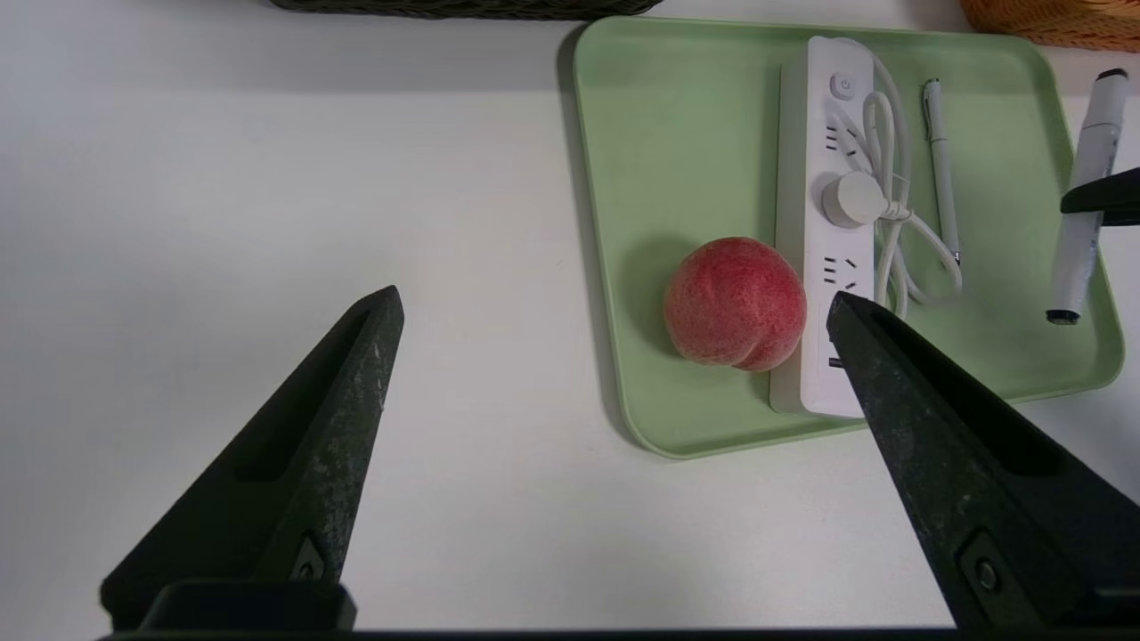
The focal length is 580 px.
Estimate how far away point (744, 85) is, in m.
0.38
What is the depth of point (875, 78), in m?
0.39
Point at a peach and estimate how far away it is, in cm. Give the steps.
Pixel: (734, 296)
Edges: (667, 292), (805, 313)
Apparent size = √((805 − 667)² + (313 − 292)²) = 140 px
True size ≈ 6.8 cm
Distance from the camera = focal length × true size ÷ apparent size = 580 × 6.8 ÷ 140 = 28.2 cm
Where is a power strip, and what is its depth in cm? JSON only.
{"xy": [829, 74], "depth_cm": 35.5}
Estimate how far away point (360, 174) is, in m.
0.31
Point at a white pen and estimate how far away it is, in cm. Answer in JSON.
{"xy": [932, 90], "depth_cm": 40.5}
